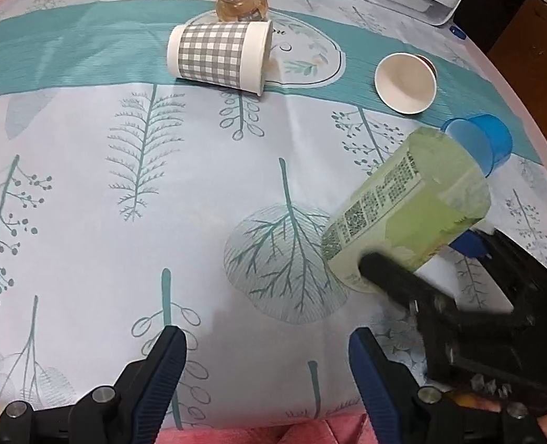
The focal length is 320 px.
<question>Along the viewing direction, how far away is the surface at (134, 321)? Answer in centimeters. Just the number.</question>
<answer>17.7</answer>
<question>What depth does the camera see the surface at (106, 241) at? Answer in centimeters. Just the number.</question>
<answer>19.7</answer>
<question>Out of the surface at (353, 187) and the surface at (10, 331), which is closer in?</question>
<answer>surface at (10, 331)</answer>
